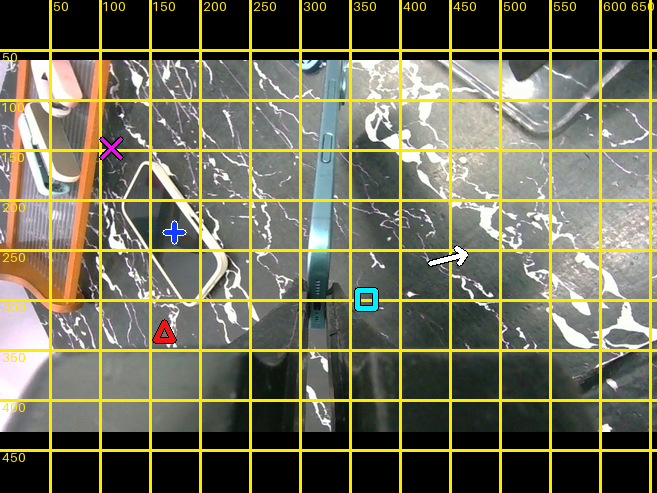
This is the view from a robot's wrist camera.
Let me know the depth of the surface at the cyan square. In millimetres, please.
259 mm

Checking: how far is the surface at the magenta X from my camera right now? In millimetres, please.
391 mm

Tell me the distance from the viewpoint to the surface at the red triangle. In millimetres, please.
380 mm

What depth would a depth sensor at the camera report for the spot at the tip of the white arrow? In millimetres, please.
222 mm

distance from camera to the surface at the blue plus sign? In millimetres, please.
337 mm

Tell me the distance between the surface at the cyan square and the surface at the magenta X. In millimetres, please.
349 mm

